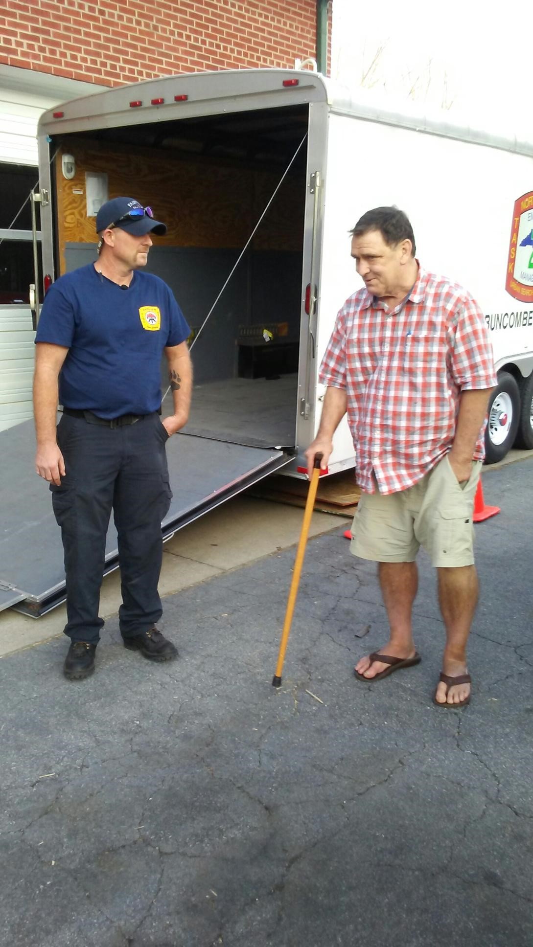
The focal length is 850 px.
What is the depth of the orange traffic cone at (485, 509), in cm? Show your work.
Edge pixels: (479, 478), (479, 523)
Real span ≈ 34.1 cm
Span in the image = 523 - 478 = 45 px
Distance = focal length · real span / span in the image = 850 · 34.1 / 45 = 644.1 cm
